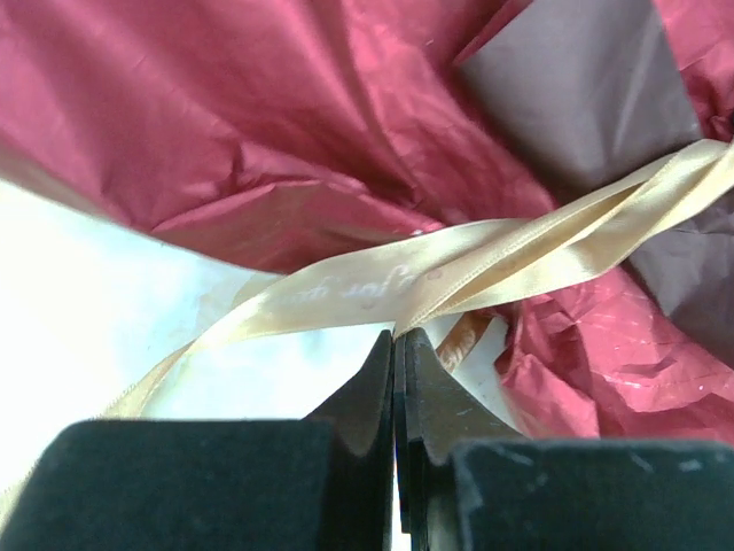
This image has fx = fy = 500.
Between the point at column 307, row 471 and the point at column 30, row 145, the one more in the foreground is the point at column 307, row 471.
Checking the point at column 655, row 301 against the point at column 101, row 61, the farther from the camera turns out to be the point at column 655, row 301.
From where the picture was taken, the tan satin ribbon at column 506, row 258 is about fourteen centimetres away.
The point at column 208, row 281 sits seventeen centimetres from the camera.
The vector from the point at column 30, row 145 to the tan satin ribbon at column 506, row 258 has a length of thirteen centimetres.
